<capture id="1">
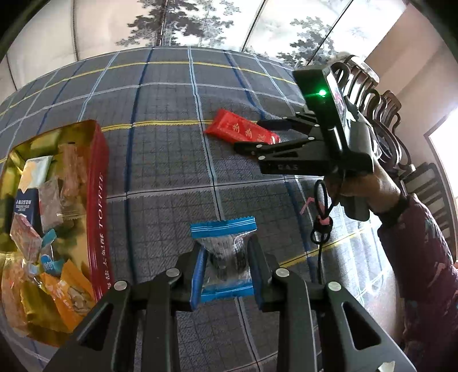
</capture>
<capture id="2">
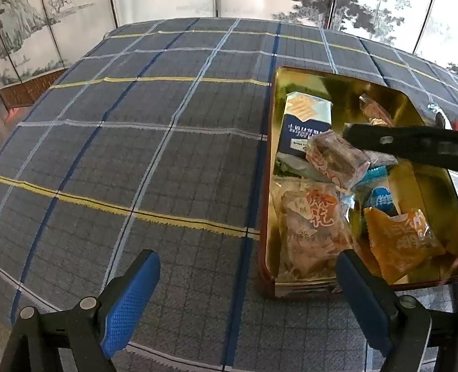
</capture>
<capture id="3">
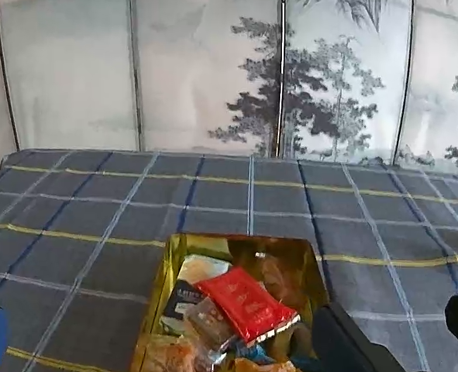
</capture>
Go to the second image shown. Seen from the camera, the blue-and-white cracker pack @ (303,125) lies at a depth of 23.6 centimetres.
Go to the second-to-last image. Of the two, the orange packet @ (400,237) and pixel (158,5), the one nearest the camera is the orange packet @ (400,237).
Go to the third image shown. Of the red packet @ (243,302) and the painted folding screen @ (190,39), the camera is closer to the red packet.
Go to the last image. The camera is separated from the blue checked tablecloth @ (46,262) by 43.1 centimetres.
